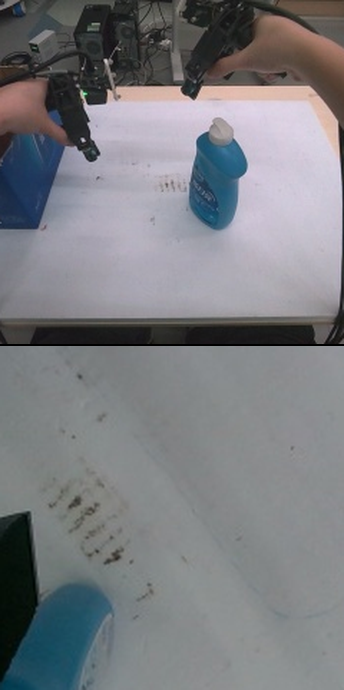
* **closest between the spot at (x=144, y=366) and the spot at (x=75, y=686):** The spot at (x=75, y=686).
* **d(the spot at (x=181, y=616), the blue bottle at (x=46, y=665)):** 14.5cm.
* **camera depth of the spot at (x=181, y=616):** 29.2cm.
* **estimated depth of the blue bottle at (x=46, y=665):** 15.7cm.
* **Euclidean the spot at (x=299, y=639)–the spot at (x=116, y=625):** 12.4cm.
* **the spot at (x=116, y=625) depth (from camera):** 29.1cm.
